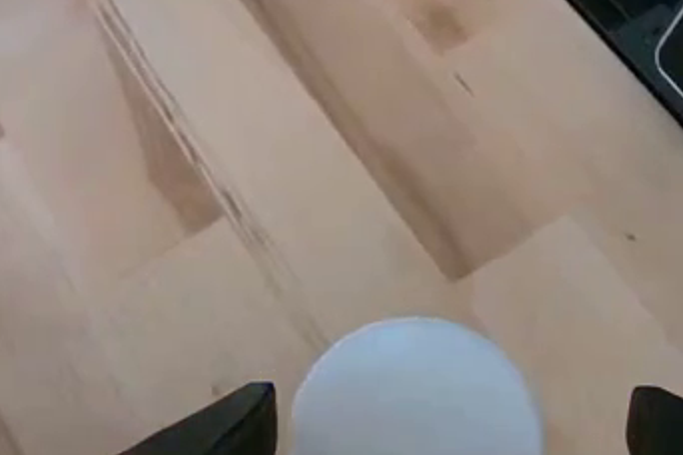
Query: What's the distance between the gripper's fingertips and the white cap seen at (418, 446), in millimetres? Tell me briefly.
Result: From the fingertips, the distance to the white cap seen at (418, 446) comes to 10 mm.
